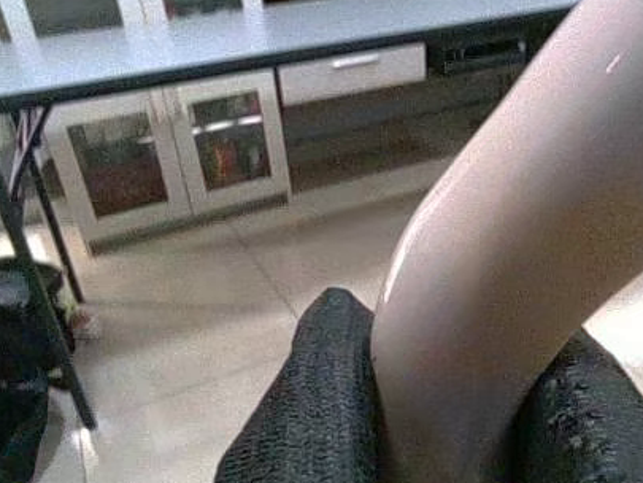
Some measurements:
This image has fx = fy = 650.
depth of the beige curved grip at pixel (569,200):
6.0 cm
3D distance between the beige curved grip at pixel (569,200) and the spot at pixel (377,329):
2.7 cm
viewer distance to the spot at pixel (377,329):
7.5 cm
